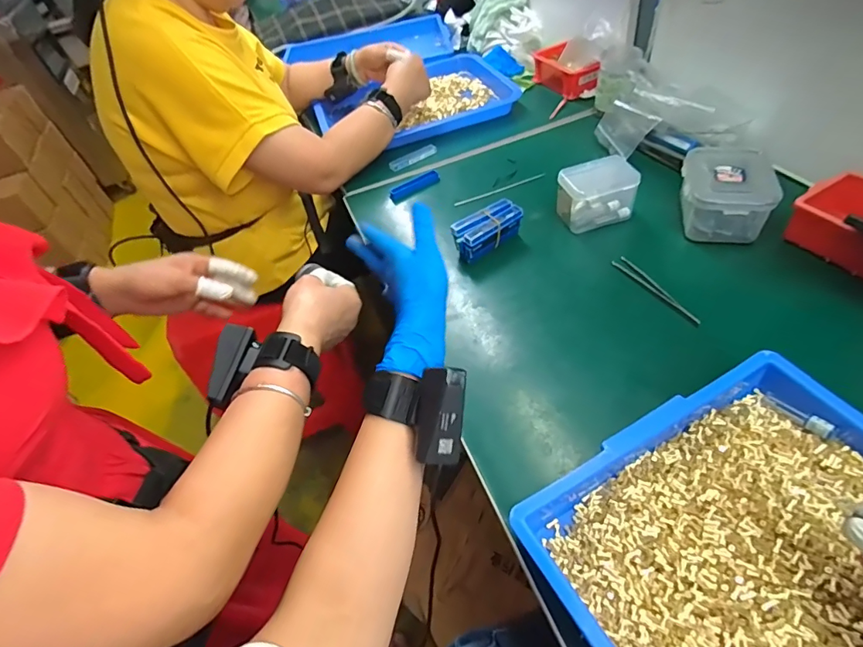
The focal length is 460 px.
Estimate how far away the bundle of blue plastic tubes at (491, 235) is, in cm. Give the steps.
Edge pixels: (455, 246), (523, 212)
True size parallel to the image plane ≈ 10.3 cm
Size in the image = sqrt((523 - 455)^2 + (246 - 212)^2) = 76 px
Distance from the camera = focal length * true size / size in the image = 460 * 10.3 / 76 = 62.3 cm
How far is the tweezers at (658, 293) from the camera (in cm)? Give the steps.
Edge pixels: (615, 260), (700, 324)
True size parallel to the image plane ≈ 12.7 cm
Size in the image = sqrt((700 - 615)^2 + (324 - 260)^2) = 106 px
Distance from the camera = focal length * true size / size in the image = 460 * 12.7 / 106 = 55.1 cm
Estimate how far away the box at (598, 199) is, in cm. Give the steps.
Edge pixels: (556, 192), (637, 192)
True size parallel to the image plane ≈ 11.1 cm
Size in the image = 637 - 556 = 81 px
Distance from the camera = focal length * true size / size in the image = 460 * 11.1 / 81 = 63.0 cm
